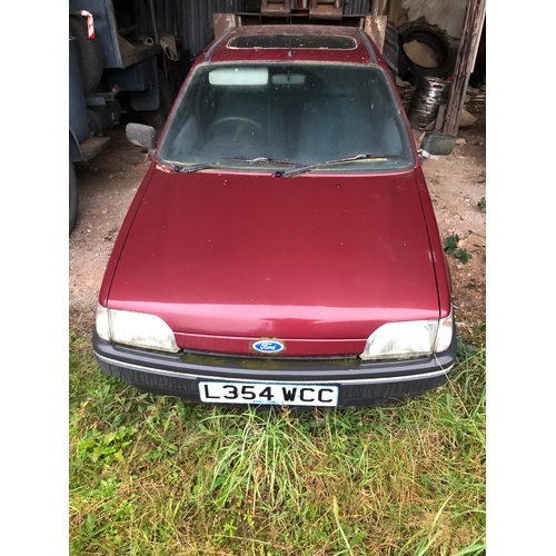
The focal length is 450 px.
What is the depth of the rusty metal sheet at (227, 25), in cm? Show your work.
Edges: (213, 24), (241, 24)
True span ~ 31.4 cm
Apparent span = 241 - 213 = 28 px
Distance = focal length * true span / apparent span = 450 * 31.4 / 28 = 504.6 cm
